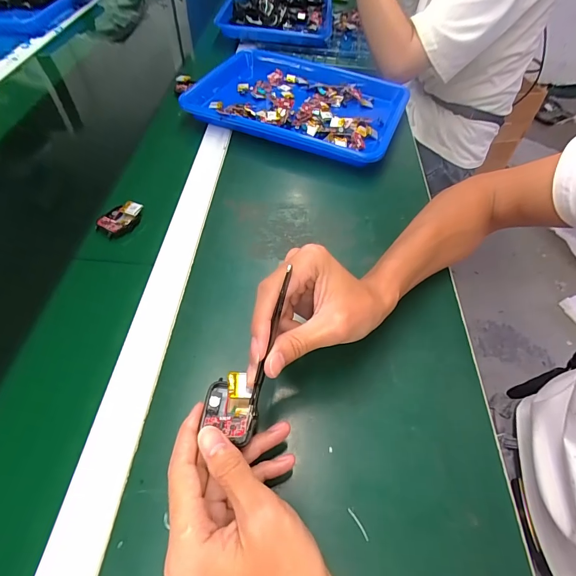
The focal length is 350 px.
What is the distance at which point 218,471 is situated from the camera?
0.22 metres

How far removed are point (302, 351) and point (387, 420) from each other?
4.49 inches

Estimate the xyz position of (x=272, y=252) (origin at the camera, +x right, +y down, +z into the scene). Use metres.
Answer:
(-0.018, -0.043, 0.411)

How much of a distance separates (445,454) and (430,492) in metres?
0.03

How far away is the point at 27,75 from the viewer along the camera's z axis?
1815 millimetres

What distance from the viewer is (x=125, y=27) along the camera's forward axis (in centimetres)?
109.3

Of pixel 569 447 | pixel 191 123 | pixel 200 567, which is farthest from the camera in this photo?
pixel 191 123

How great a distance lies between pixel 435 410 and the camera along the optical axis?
1.028 ft

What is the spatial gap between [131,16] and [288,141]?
3.104 ft

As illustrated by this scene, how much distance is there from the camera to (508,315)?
3.992ft

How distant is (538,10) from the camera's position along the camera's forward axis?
0.63 metres

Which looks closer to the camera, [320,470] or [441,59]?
[320,470]

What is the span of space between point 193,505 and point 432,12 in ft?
2.48

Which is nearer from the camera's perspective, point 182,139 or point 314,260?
point 314,260

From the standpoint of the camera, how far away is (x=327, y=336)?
0.823ft

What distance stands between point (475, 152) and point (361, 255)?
25.49 inches

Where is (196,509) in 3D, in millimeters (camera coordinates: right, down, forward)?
(-52, 126, 198)

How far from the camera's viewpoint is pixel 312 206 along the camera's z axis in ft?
1.52

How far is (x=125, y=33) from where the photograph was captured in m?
1.13

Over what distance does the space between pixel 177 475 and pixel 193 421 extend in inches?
1.44

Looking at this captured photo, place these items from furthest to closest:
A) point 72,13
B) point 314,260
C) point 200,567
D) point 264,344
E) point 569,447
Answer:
point 72,13, point 569,447, point 314,260, point 264,344, point 200,567

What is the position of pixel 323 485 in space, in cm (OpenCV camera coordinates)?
(2.8, 15.4, 27.0)
